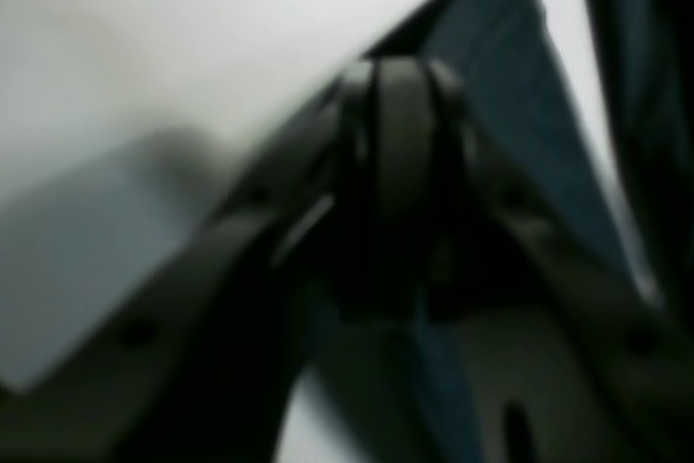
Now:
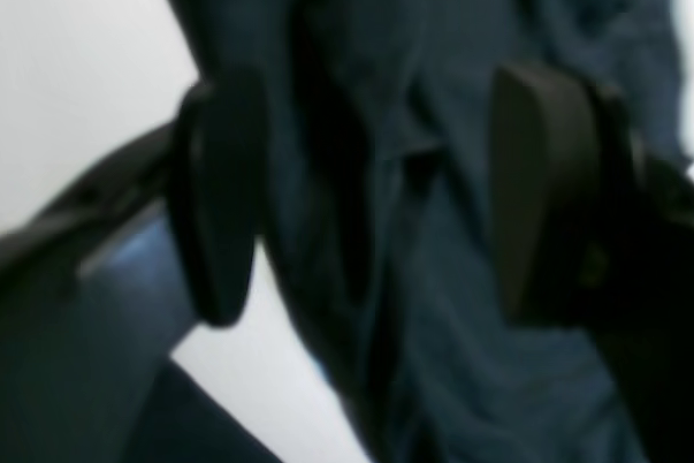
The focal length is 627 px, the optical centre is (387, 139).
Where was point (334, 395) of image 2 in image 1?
[651, 283]
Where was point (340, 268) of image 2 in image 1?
[680, 117]
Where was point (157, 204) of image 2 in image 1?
on the gripper
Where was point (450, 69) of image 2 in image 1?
out of view
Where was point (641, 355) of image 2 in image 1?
on the gripper
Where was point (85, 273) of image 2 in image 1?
on the gripper
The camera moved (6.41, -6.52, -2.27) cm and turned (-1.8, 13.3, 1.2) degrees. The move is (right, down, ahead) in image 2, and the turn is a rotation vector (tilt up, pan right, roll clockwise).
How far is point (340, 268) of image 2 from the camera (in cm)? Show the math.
Same point in image 1: (680, 117)
Lens distortion: small
Corrected for the turn = (680, 117) rotated by (1.8, -13.3, -1.2) degrees = (517, 95)
Parallax in x = 517 - 340 = 177 px
Pixels from centre = 517 - 387 = 130 px
Depth = (focal length * move right - pixels from centre * move ahead) / parallax = (627 * 6.41 - 130 * (-2.27)) / 177 = (4019.07 - (-295.1)) / 177 = 4314.17 / 177 = 24.4 cm
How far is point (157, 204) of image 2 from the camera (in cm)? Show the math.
Same point in image 1: it moves with the camera, so can't triangulate
Depth ≈ 8.8 cm
